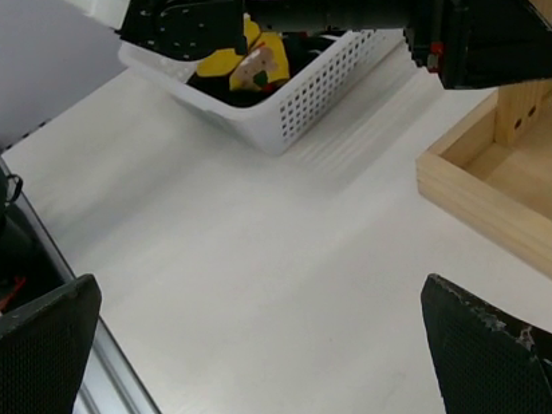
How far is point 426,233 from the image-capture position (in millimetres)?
487

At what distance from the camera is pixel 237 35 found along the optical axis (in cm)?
34.3

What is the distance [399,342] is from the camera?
430 mm

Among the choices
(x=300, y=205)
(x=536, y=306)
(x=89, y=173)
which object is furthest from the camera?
(x=89, y=173)

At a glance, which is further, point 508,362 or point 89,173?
point 89,173

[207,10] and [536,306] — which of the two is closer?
[207,10]

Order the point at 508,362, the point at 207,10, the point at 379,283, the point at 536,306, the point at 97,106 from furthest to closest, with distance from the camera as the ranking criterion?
the point at 97,106, the point at 379,283, the point at 536,306, the point at 207,10, the point at 508,362

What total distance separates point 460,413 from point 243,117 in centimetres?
40.8

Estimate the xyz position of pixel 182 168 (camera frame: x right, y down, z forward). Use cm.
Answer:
(-11.2, -4.7, 63.2)

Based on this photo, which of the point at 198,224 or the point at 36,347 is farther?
the point at 198,224

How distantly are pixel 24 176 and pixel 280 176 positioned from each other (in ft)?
1.208

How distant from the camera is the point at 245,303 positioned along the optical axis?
19.37 inches

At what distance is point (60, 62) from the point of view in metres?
0.817

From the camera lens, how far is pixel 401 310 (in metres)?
0.447

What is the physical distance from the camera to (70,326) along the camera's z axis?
0.127 metres

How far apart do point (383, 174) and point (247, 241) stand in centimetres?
15.7

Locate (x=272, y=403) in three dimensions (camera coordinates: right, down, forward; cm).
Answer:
(-0.3, 16.1, 42.6)

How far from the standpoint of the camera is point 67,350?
12.5cm

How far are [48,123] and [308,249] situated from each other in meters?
0.479

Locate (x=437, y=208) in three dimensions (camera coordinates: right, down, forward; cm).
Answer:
(15.4, 0.1, 50.2)

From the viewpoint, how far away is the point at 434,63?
13.22 inches

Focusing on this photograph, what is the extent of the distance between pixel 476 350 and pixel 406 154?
0.459 meters

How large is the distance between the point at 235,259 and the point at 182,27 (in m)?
0.253
